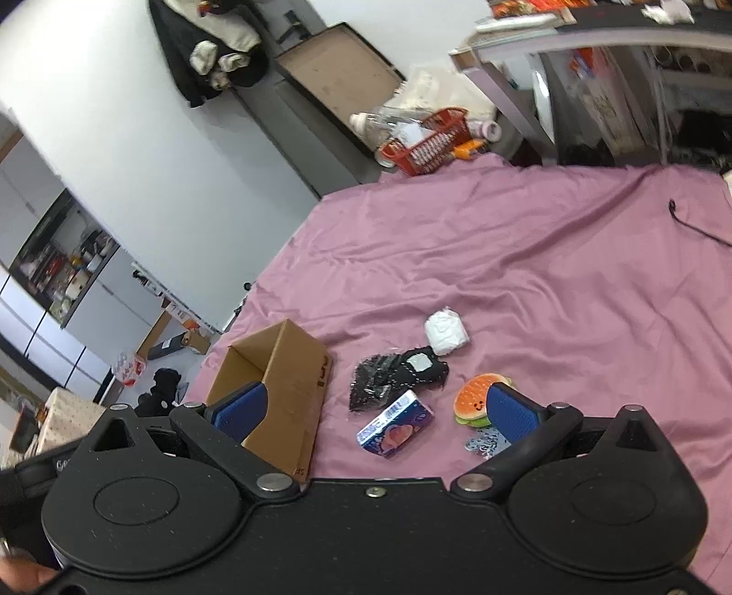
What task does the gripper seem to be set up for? It seems to be set up to pick up the small items on the pink sheet, perhaps to put them in the cardboard box.
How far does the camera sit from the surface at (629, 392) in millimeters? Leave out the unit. 227
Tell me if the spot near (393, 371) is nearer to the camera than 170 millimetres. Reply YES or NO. NO
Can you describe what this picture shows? A black gripper with blue pads is over a pink sheet holding a cardboard box, a burger-shaped toy and a few small packages, with a white door and a cluttered table behind.
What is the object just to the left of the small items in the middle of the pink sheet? It is an open brown cardboard box.
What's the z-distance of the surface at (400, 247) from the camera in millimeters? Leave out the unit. 551
